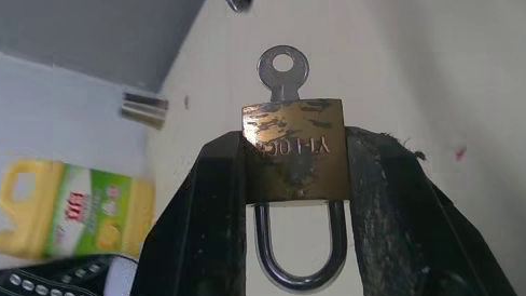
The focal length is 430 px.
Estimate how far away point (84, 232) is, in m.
0.509
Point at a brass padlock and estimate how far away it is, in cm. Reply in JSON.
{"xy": [296, 157], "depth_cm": 9.1}
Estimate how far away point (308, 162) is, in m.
0.091
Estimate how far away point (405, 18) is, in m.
0.207
